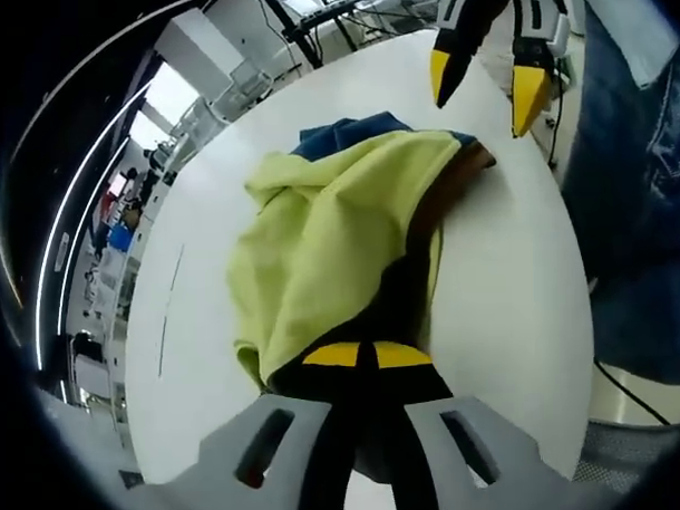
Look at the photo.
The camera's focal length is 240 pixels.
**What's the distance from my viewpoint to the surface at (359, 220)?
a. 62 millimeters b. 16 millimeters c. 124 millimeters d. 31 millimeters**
c. 124 millimeters

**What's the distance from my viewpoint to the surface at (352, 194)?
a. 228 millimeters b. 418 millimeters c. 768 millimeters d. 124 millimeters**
d. 124 millimeters

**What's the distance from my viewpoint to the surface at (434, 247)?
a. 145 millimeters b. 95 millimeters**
a. 145 millimeters

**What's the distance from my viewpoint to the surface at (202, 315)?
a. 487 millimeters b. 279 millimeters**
b. 279 millimeters

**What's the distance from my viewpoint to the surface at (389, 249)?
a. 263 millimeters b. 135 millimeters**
b. 135 millimeters

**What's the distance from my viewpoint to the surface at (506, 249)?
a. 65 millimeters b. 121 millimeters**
b. 121 millimeters

